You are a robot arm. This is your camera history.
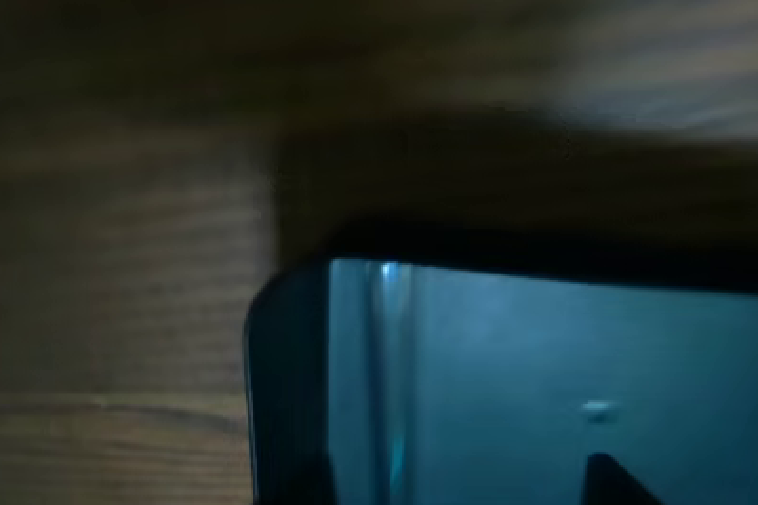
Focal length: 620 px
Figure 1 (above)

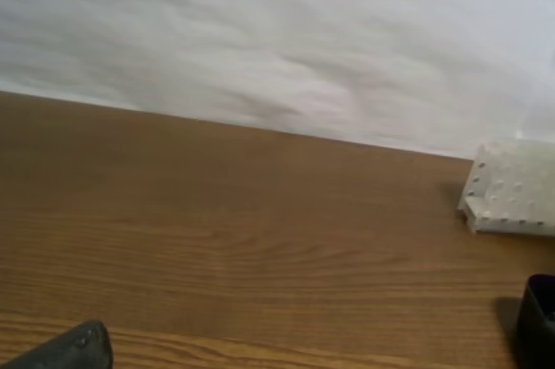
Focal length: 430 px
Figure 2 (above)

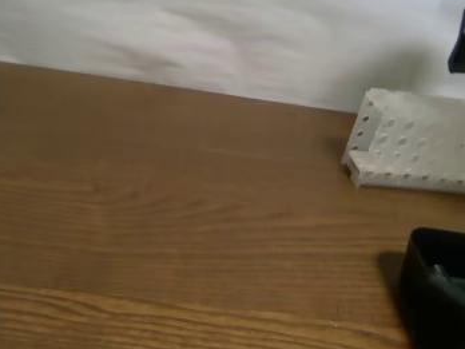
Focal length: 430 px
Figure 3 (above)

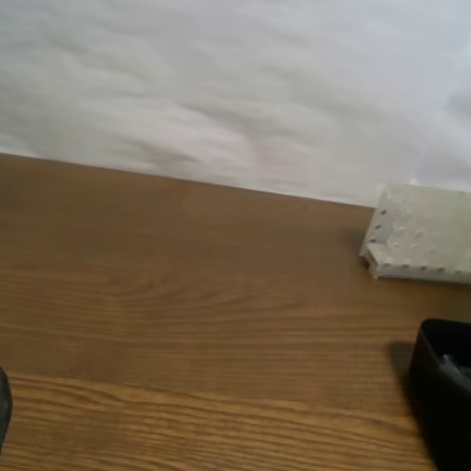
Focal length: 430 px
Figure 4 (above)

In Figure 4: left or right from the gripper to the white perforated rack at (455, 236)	Right.
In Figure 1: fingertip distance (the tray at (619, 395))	10 cm.
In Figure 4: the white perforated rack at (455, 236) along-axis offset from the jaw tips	36 cm.
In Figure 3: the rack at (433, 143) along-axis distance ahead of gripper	35 cm.
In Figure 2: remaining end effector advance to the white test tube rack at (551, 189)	35 cm.
